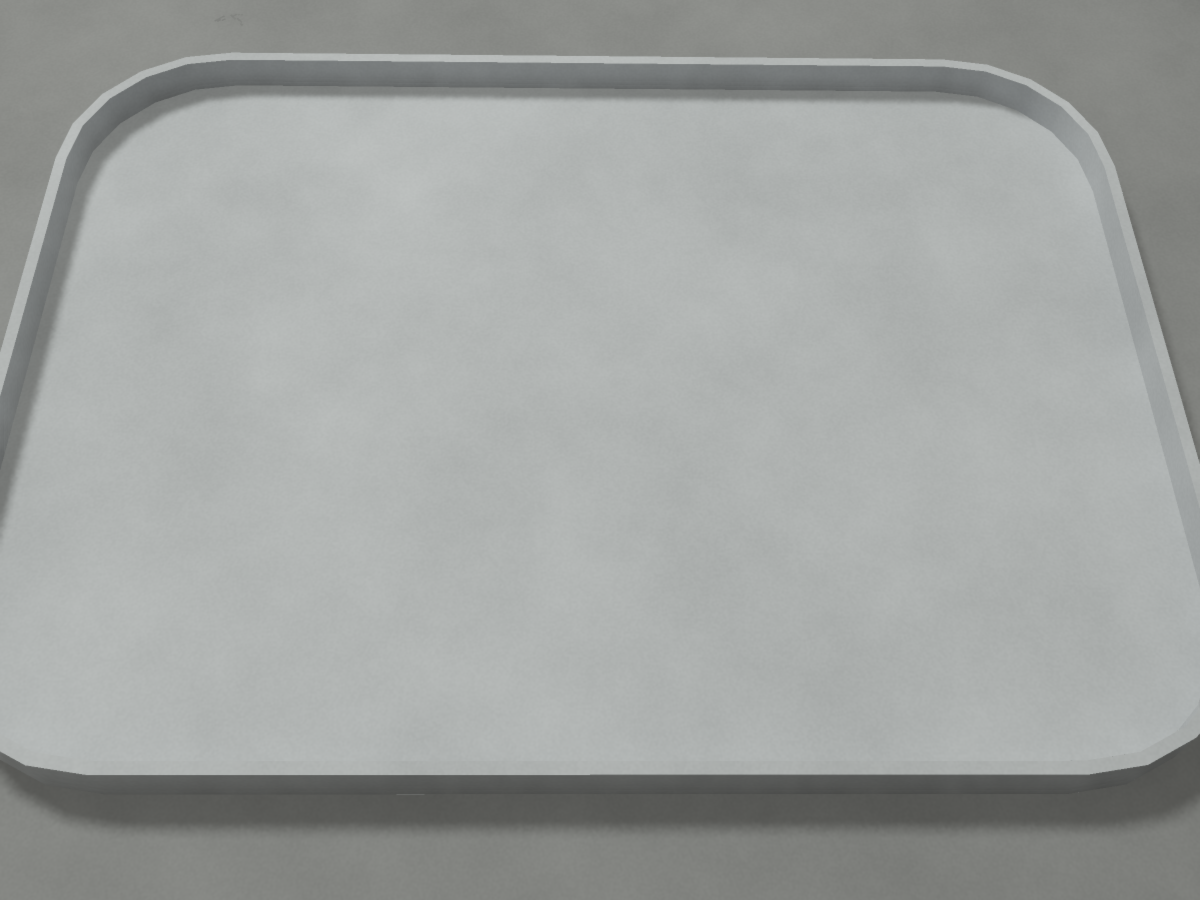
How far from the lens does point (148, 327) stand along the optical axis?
34.6cm

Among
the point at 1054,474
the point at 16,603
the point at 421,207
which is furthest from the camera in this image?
the point at 421,207

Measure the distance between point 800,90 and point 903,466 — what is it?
13.0cm

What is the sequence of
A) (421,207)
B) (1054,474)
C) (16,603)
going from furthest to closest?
(421,207), (1054,474), (16,603)

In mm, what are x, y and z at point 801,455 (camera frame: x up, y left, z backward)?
(-1, -49, -329)

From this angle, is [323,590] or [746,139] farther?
[746,139]

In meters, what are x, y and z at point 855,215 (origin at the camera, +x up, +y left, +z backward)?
(0.065, -0.070, -0.370)

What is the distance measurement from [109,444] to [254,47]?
5.70 inches

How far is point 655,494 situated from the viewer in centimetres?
32.2

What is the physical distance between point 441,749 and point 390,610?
3.5 centimetres

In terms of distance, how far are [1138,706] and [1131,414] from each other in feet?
0.258

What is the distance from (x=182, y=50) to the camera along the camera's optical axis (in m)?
0.405

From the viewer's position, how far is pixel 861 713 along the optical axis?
0.963 ft

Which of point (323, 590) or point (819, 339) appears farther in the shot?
point (819, 339)

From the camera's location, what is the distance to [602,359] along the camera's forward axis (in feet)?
1.125

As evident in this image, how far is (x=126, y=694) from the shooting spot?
0.961 ft

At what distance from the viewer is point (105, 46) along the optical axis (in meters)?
0.405

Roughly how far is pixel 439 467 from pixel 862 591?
104 millimetres

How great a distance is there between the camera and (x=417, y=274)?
356mm

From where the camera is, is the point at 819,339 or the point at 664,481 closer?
the point at 664,481

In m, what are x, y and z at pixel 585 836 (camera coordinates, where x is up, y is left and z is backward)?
(-0.081, 0.003, -0.281)

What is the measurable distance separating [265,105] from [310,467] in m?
0.125

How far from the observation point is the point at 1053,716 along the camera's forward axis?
29.4 cm
